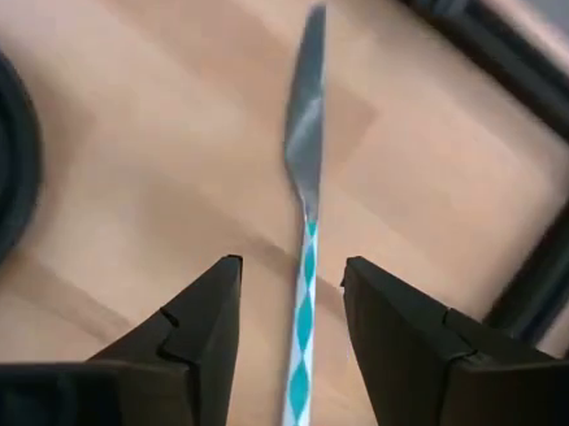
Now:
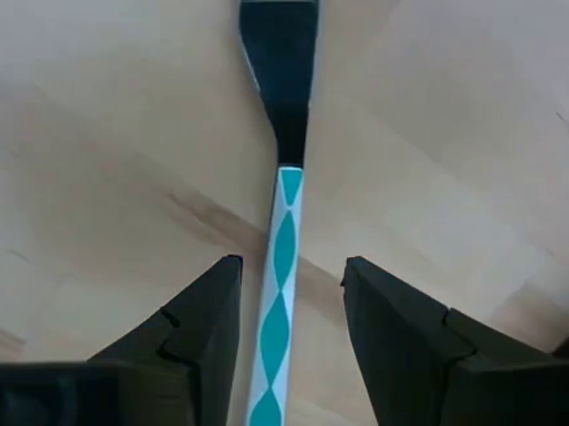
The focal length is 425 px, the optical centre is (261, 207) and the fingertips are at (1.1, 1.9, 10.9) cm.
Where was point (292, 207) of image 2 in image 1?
[313, 240]
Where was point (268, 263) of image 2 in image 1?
[299, 279]
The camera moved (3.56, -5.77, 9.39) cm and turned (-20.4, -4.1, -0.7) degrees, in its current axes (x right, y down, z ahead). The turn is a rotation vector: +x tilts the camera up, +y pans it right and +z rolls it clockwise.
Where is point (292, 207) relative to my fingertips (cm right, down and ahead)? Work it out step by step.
Match in image 1: (313, 240)
Lens distortion: small
With the camera's turn undone = (313, 240) rotated by (20.4, 4.1, 0.7) degrees = (348, 86)
Disparity in y = 86 - 207 = -121 px
Pixels from centre = 86 - 207 = -121 px
Depth = (focal length · move down - pixels from centre · move ahead) / disparity = (425 · (-5.77) - (-121) · 9.39) / (-121) = (-2452.25 - (-1136.19)) / (-121) = -1316.06 / (-121) = 10.9 cm
Right of the camera = (x - centre x) · depth / focal length = (292 - 261) · 10.9 / 425 = 0.8 cm
Down from the camera = (y - centre y) · depth / focal length = (207 - 207) · 10.9 / 425 = 0.0 cm
Offset = (right, down, depth) - fingertips = (0.8, 0.0, 10.9) - (1.1, 1.9, 10.9) = (-0.3, -1.9, 0.0) cm
Between the fingers? maybe
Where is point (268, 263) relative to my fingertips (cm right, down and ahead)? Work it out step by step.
Match in image 1: (299, 279)
Lens distortion: small
With the camera's turn undone = (299, 279) rotated by (20.4, 4.1, 0.7) degrees = (330, 127)
Disparity in y = 127 - 263 = -136 px
Pixels from centre = 127 - 207 = -80 px
Depth = (focal length · move down - pixels from centre · move ahead) / disparity = (425 · (-5.77) - (-80) · 9.39) / (-136) = (-2452.25 - (-751.2)) / (-136) = -1701.05 / (-136) = 12.5 cm
Right of the camera = (x - centre x) · depth / focal length = (268 - 261) · 12.5 / 425 = 0.2 cm
Down from the camera = (y - centre y) · depth / focal length = (263 - 207) · 12.5 / 425 = 1.6 cm
Offset = (right, down, depth) - fingertips = (0.2, 1.6, 12.5) - (1.1, 1.9, 10.9) = (-0.9, -0.3, 1.6) cm
Between the fingers? no
